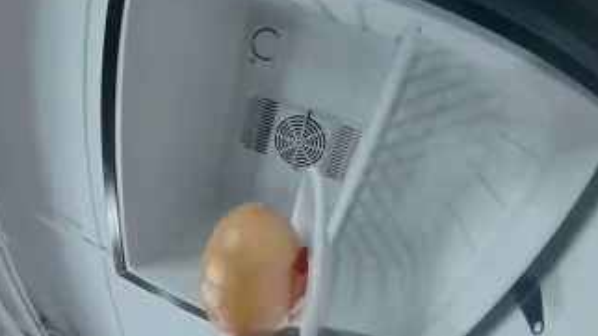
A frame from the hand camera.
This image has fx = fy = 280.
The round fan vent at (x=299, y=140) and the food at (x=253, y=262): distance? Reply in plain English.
~303 millimeters

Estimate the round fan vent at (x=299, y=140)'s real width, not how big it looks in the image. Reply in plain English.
It measures about 77 millimeters.

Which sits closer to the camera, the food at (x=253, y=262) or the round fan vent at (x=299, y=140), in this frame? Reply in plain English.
The food, it seems.

